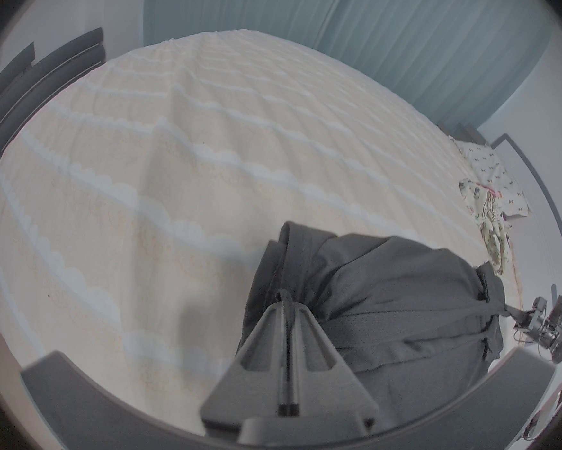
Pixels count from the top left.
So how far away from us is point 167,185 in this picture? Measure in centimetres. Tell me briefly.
Measured from the camera, point 167,185 is 11.1 cm away.
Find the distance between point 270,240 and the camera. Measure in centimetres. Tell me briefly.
Point 270,240 is at a depth of 12.2 cm.
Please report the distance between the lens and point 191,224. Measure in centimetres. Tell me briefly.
Point 191,224 sits 11.2 cm from the camera.
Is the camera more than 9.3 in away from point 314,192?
Nope
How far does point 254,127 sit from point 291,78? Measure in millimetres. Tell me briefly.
The 3D distance between point 291,78 and point 254,127 comes to 233 mm.
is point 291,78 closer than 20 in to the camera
Yep
